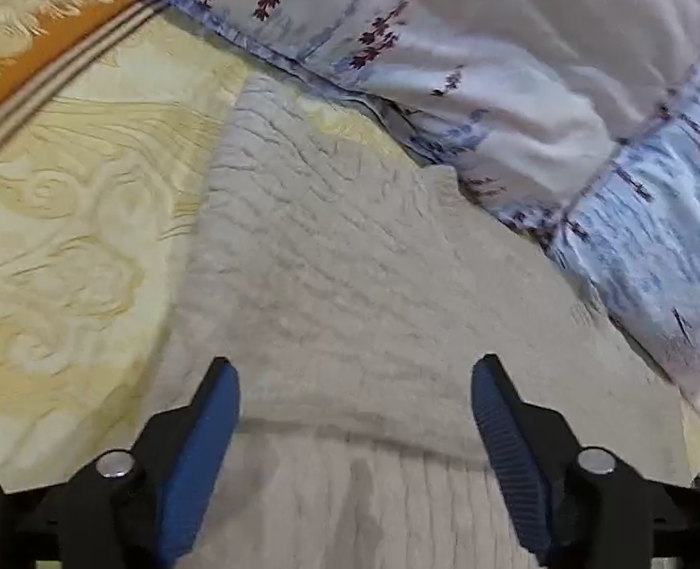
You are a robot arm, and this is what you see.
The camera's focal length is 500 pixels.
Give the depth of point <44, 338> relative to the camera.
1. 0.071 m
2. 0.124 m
2

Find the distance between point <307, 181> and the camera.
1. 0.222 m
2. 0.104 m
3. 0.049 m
1

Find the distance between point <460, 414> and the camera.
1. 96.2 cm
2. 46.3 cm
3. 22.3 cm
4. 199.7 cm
3

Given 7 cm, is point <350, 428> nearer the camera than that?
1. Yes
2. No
2

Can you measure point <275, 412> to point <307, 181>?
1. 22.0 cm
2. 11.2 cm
2

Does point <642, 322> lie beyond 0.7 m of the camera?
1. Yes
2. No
2

